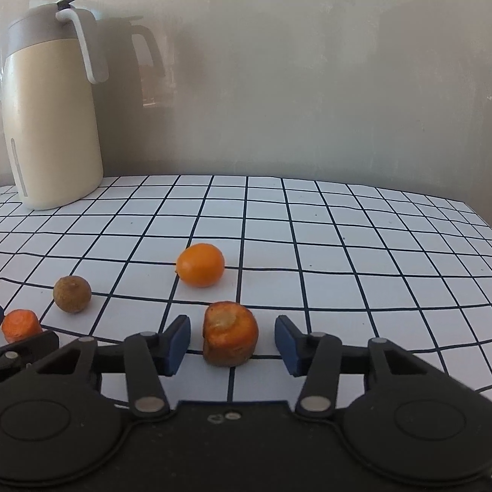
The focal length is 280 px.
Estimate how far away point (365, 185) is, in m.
0.395
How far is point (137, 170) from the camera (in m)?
0.410
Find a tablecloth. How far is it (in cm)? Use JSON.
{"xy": [354, 246], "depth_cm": 24.9}
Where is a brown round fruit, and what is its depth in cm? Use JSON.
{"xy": [72, 288], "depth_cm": 16.8}
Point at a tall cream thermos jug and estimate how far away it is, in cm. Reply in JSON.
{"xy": [50, 113], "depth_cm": 24.4}
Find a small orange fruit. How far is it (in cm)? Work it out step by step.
Location: (200, 263)
Opposite edges: (176, 263), (224, 267)
Size in the image = √((224 − 176)² + (267 − 263)²) = 48 px
Physical size ≈ 3.4 cm
Distance from the camera = focal length × physical size ÷ size in the image = 280 × 3.4 ÷ 48 = 19.8 cm
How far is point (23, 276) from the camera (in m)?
0.206
